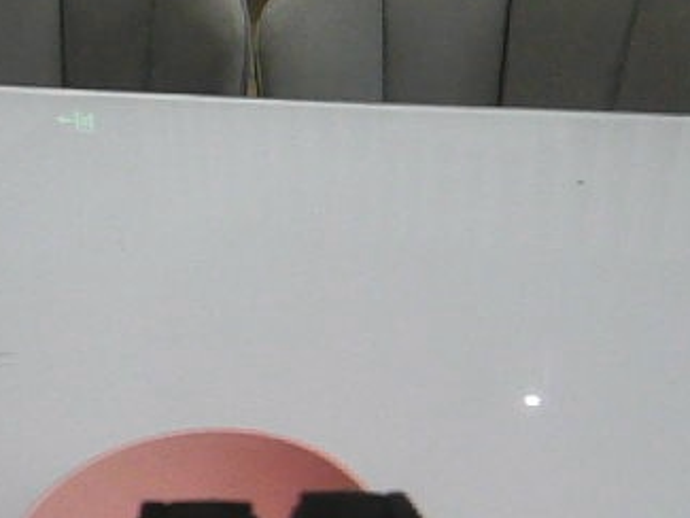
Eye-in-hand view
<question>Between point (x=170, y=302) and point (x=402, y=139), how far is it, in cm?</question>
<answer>About 28.0 centimetres</answer>
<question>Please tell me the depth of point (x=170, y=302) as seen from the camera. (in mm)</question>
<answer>About 603 millimetres</answer>
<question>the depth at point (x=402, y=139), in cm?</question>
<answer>About 81.2 centimetres</answer>
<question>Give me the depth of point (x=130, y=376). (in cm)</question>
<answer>About 53.8 centimetres</answer>
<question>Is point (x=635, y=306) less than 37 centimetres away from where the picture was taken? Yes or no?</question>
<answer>No</answer>
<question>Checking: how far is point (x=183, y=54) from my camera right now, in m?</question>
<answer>About 1.104 metres</answer>
